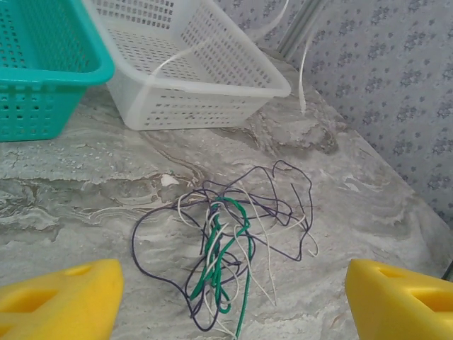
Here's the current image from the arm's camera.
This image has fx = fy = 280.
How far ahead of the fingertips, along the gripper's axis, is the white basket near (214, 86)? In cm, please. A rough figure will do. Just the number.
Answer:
25
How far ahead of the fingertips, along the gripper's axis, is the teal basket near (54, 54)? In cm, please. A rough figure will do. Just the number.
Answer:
28
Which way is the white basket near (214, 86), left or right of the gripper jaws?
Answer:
left
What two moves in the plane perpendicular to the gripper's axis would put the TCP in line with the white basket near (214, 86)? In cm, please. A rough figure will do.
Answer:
2 to the left, 2 up
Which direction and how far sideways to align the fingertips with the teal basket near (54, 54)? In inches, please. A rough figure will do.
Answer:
8 to the left
